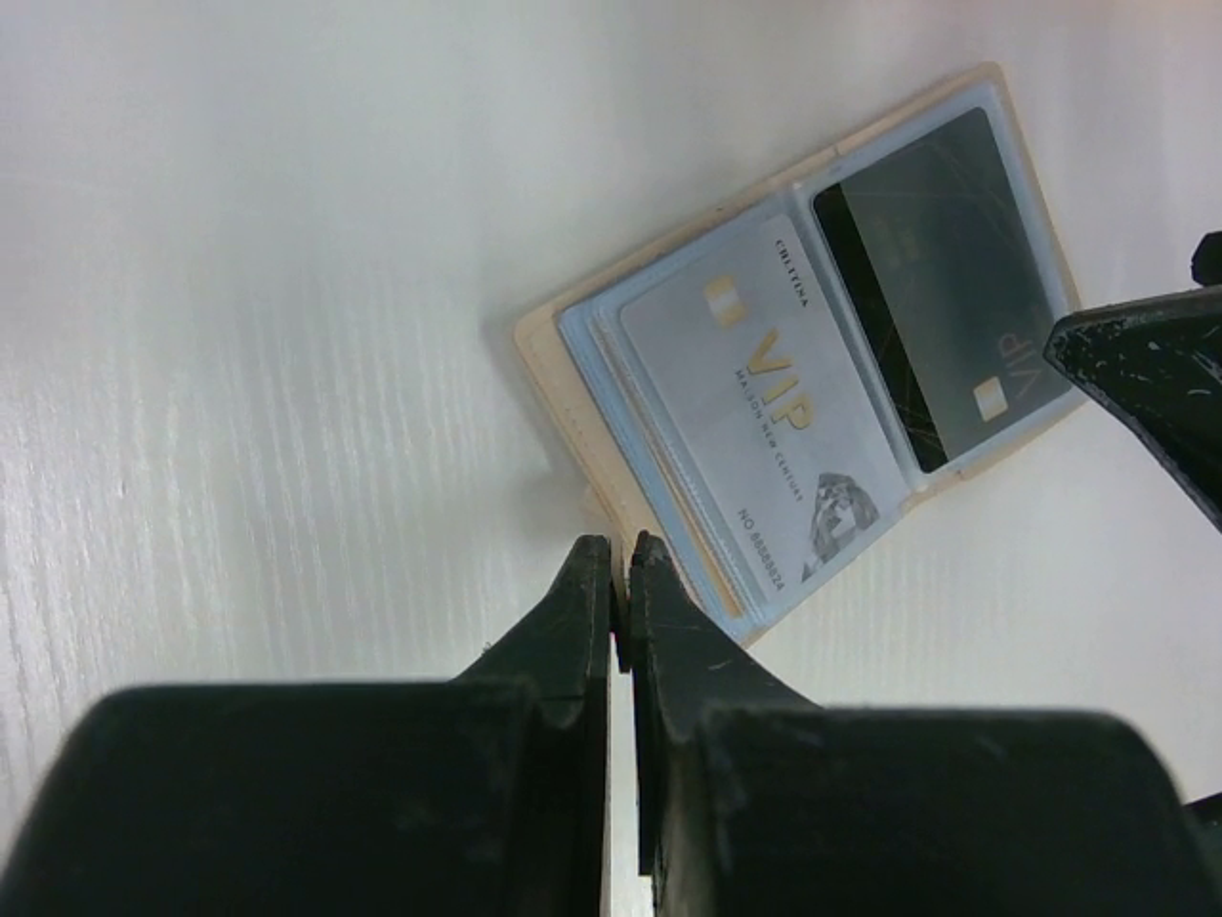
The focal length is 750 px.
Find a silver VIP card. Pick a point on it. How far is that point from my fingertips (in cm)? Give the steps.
Where the fingertips would meet: pixel (625, 556), depth ≈ 14.9 cm
Silver VIP card: pixel (736, 339), depth ≈ 18.0 cm
Ahead = object depth − fingertip depth = 18.0 − 14.9 = 3.1 cm
Right of the fingertips ≈ 2.7 cm
Down from the fingertips ≈ -4.8 cm
Straight-line distance = √(ahead² + right² + down²) = √(3.1² + 2.7² + (-4.8)²) = 6.3 cm
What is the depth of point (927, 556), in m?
0.224
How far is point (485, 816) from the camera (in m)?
0.032
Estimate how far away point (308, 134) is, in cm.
15.7
